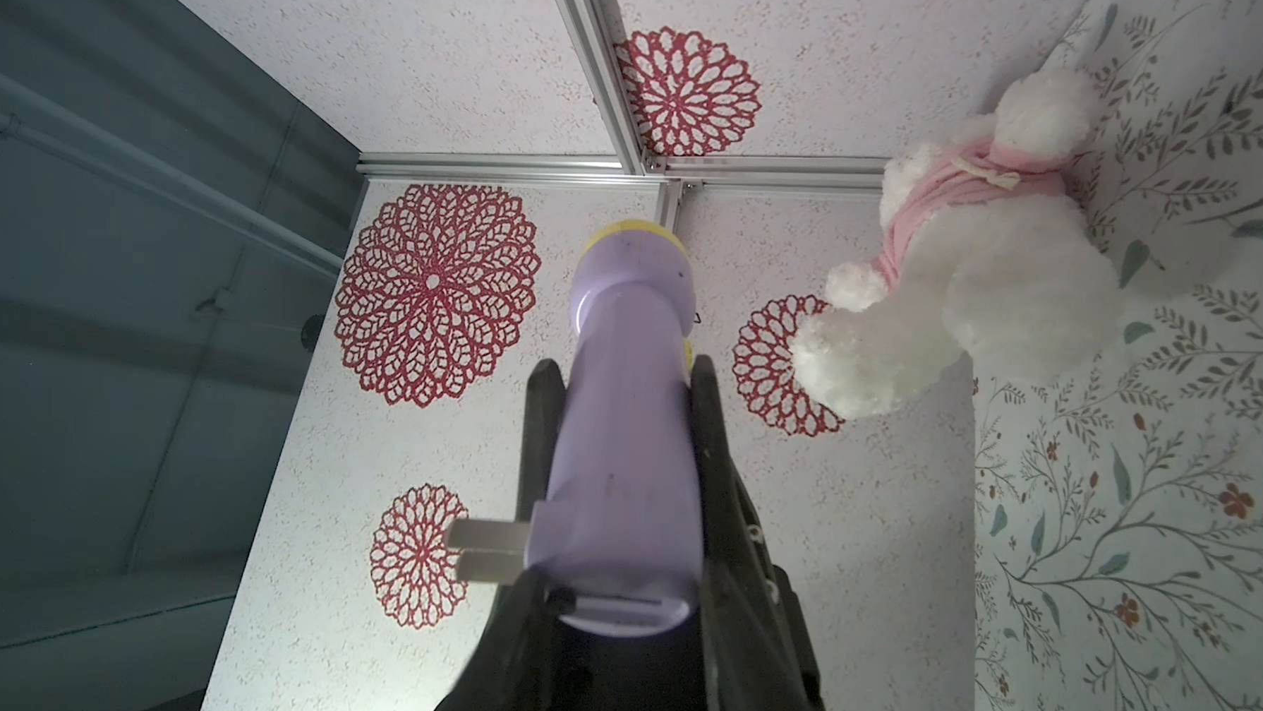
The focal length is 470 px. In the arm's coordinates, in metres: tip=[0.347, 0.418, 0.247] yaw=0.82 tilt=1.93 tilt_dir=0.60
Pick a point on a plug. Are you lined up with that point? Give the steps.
Plug: pixel (483, 551)
Spot straight below the gripper: (636, 601)
Offset right in the image ≈ -0.004 m
Offset up in the image ≈ -0.003 m
Image right, in the arm's axes = (cos(yaw), sin(yaw)) = (cos(0.82), sin(0.82)) = (0.682, 0.731)
Image up, in the arm's axes = (-sin(yaw), cos(yaw)) = (-0.731, 0.682)
Move = offset right × image right + offset up × image up = -0.004 × (0.682, 0.731) + (-0.003) × (-0.731, 0.682) = (-0.001, -0.005) m
Target = tip + move = (0.347, 0.418) + (-0.001, -0.005) = (0.346, 0.413) m
Distance to move = √((-0.001)² + (-0.005)²) = 0.005 m
Lined up (within 0.02 m)? 0.005 < 0.02, so yes
